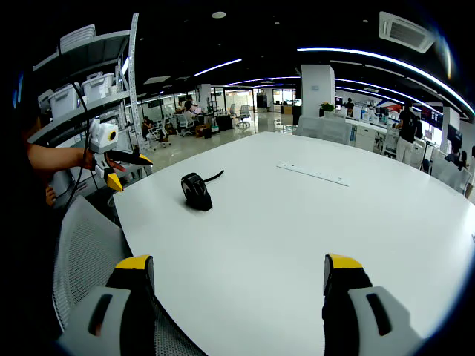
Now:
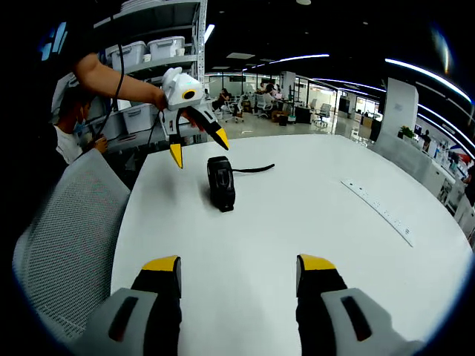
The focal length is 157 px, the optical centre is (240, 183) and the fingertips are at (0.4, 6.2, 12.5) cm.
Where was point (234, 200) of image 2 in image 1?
[211, 201]
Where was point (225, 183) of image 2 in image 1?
[202, 189]
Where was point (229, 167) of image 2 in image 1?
[200, 178]
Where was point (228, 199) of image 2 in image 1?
[208, 201]
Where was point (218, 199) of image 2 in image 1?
[200, 203]
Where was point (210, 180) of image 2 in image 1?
[186, 193]
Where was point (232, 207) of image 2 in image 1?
[211, 205]
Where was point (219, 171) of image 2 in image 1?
[196, 182]
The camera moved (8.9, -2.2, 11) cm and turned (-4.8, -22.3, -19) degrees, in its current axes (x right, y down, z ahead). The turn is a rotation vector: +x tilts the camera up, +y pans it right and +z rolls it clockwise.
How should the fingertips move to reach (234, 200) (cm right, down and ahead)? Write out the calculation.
Match in image 1: (211, 201)
Lens distortion: small
With the camera's turn undone = (211, 201) rotated by (4.8, 22.3, 19) degrees = (270, 188)
Disparity in x = 270 − 234 = 36 px
Pixels from centre = 270 − 240 = 30 px
Depth = (focal length × move right − pixels from centre × move ahead) ÷ disparity = (157 × 8.9 − 30 × 11) ÷ 36 = (1397.3 − 330) ÷ 36 = 1067.3 ÷ 36 = 29.6 cm
Right of the camera = (x − centre x) × depth ÷ focal length = (234 − 240) × 29.6 ÷ 157 = -1.1 cm
Down from the camera = (y − centre y) × depth ÷ focal length = (200 − 183) × 29.6 ÷ 157 = 3.2 cm
From the fingertips = (right, down, depth) − fingertips = (-1.1, 3.2, 29.6) − (0.4, 6.2, 12.5) = (-1.5, -3.0, 17.1) cm
Between the fingers? no
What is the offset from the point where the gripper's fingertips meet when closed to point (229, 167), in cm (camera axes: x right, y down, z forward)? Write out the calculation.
Match in image 1: (200, 178)
Lens distortion: small
With the camera's turn undone = (200, 178) rotated by (4.8, 22.3, 19) degrees = (267, 162)
Disparity in x = 267 − 229 = 38 px
Pixels from centre = 267 − 240 = 27 px
Depth = (focal length × move right − pixels from centre × move ahead) ÷ disparity = (157 × 8.9 − 27 × 11) ÷ 38 = (1397.3 − 297) ÷ 38 = 1100.3 ÷ 38 = 29.0 cm
Right of the camera = (x − centre x) × depth ÷ focal length = (229 − 240) × 29.0 ÷ 157 = -2.0 cm
Down from the camera = (y − centre y) × depth ÷ focal length = (167 − 183) × 29.0 ÷ 157 = -3.0 cm
From the fingertips = (right, down, depth) − fingertips = (-2.0, -3.0, 29.0) − (0.4, 6.2, 12.5) = (-2.4, -9.2, 16.5) cm
Between the fingers? no
